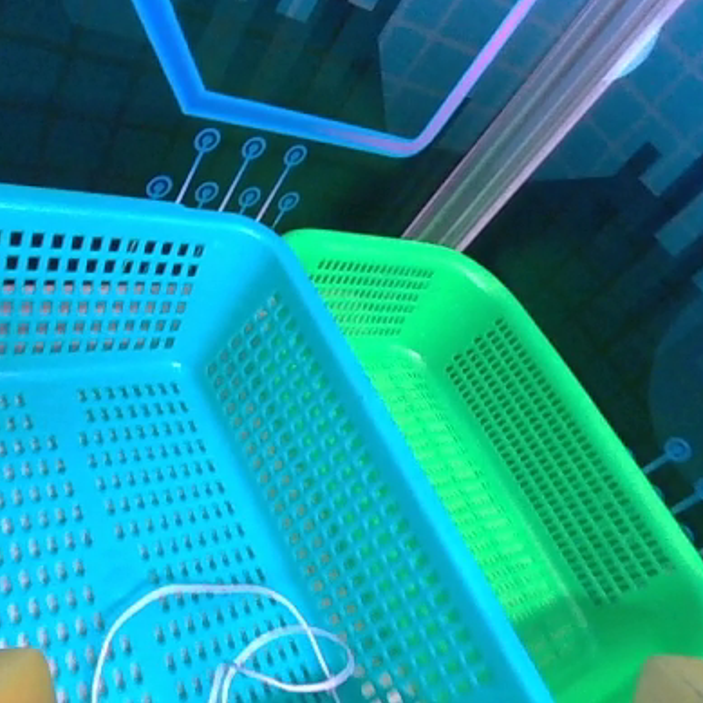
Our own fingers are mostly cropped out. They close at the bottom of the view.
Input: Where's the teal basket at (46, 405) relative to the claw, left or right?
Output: left
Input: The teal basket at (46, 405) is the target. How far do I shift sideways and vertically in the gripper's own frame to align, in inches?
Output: 6.7 inches left, 3.8 inches down
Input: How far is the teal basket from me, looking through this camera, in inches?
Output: 15.9 inches
